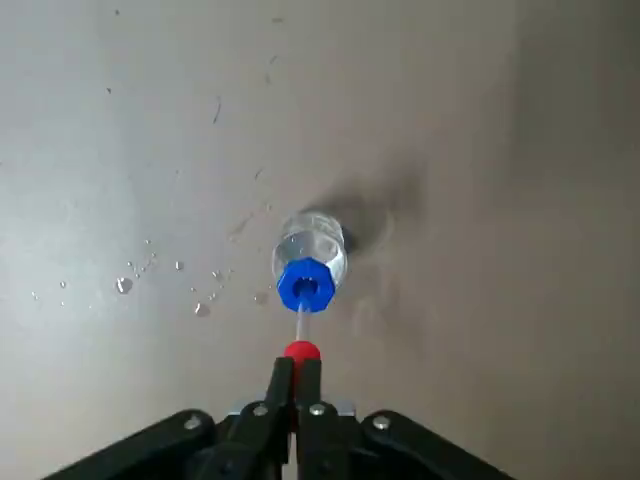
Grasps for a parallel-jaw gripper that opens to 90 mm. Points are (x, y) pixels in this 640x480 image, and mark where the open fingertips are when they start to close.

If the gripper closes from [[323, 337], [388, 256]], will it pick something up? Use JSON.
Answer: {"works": false, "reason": "misses"}

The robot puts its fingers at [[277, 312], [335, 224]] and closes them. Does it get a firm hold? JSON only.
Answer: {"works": true}

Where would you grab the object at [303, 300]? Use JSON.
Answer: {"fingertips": [[265, 264], [355, 270]]}

